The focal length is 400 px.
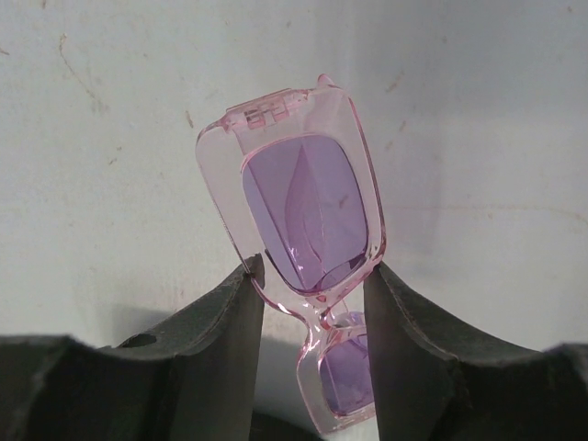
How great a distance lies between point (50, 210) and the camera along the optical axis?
243 millimetres

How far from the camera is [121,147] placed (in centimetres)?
21.8

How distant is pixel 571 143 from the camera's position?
170 mm

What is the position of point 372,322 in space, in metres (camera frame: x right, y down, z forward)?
(0.023, 0.029, 0.113)

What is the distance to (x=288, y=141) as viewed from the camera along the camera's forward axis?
0.133m

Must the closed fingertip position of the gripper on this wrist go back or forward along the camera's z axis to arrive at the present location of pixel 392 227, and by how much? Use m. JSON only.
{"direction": "forward", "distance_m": 0.052}

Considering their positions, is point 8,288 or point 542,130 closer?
point 542,130

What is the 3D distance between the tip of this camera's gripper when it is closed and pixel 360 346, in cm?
4.2

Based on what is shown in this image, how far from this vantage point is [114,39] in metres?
0.199

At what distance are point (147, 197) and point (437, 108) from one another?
16.0cm

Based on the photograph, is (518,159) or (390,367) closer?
(390,367)

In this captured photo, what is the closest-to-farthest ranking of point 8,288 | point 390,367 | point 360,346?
point 390,367, point 360,346, point 8,288

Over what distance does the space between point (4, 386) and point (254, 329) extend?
7.7cm

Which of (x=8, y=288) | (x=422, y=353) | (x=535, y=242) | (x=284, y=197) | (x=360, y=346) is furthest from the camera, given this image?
(x=8, y=288)

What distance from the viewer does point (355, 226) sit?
14.3 centimetres

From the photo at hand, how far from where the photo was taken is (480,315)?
0.683 ft

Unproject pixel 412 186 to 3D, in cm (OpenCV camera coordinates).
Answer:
(5.9, -1.7, 19.2)

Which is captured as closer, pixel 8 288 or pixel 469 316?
pixel 469 316

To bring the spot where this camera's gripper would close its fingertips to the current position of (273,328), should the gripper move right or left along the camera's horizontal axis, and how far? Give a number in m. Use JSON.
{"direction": "left", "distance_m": 0.020}

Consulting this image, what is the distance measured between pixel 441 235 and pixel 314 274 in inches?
3.42

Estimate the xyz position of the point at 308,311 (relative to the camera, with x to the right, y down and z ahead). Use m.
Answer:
(0.006, 0.034, 0.148)

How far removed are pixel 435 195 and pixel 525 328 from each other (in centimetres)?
9.1

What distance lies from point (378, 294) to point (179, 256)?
155mm

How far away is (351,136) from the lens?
0.136 metres

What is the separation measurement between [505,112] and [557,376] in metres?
0.170

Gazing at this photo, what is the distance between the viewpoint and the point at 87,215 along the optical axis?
0.783ft

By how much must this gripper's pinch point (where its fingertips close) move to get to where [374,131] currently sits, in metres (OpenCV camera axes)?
(0.031, -0.059, 0.038)
